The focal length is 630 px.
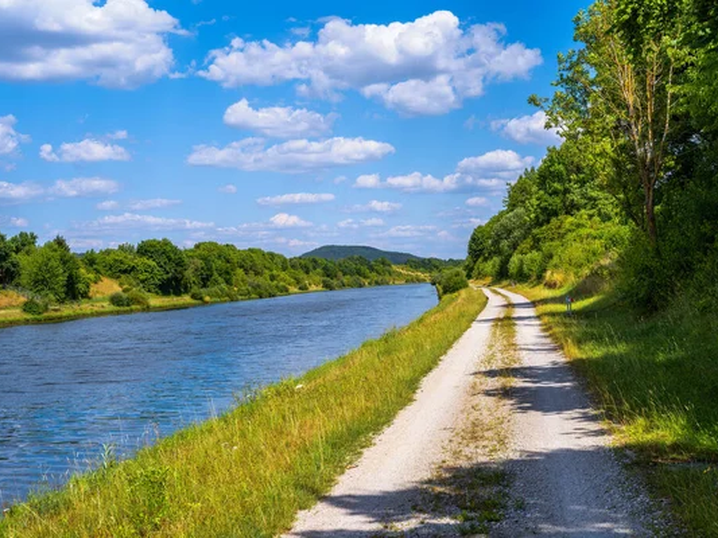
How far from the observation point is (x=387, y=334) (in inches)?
1245

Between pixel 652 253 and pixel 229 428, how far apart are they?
16261 millimetres

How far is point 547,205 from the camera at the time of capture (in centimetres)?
6954

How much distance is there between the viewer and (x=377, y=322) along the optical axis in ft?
185

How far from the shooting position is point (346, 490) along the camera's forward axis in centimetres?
819

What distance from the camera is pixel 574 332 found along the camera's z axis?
21.8 meters

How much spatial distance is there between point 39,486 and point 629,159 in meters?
22.7

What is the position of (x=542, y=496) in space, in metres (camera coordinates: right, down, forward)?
(2.14, 2.67, 7.44)

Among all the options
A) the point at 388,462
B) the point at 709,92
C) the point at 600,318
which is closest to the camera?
the point at 388,462

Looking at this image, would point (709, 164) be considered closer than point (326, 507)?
No

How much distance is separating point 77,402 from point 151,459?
15.5 meters

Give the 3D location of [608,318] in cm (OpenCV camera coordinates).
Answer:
(975, 193, 2493)

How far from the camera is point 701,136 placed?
26.4 metres

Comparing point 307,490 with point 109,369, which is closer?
point 307,490

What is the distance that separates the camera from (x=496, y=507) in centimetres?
722

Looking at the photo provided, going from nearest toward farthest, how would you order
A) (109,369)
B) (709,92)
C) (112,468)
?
(112,468)
(709,92)
(109,369)

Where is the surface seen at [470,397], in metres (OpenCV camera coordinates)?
(2.42, 2.79, 13.76)

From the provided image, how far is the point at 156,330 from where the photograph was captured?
60.8m

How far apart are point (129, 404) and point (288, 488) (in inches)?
699

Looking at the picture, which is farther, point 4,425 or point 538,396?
point 4,425

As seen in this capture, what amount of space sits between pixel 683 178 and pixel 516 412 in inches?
761

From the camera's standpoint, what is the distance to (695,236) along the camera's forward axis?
21.1m

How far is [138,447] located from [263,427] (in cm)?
437
